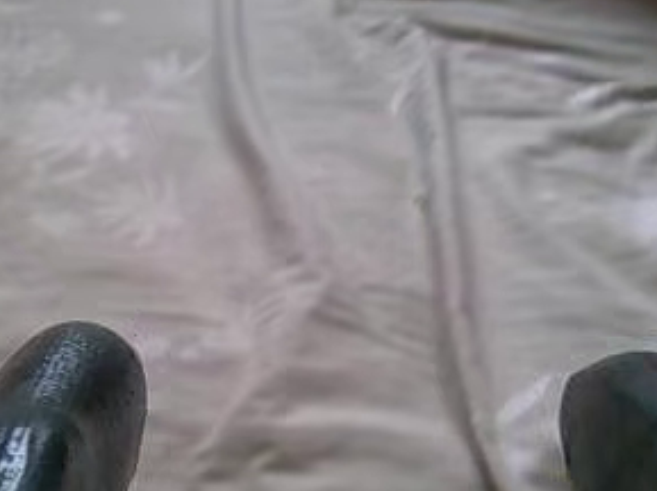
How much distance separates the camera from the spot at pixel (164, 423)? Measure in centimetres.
41.6

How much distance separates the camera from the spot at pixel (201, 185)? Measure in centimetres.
57.8

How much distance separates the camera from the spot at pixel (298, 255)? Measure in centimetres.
52.9

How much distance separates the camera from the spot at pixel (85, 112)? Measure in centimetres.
63.2

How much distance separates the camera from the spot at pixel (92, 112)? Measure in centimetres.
63.3

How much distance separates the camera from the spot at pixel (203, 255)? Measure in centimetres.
52.1

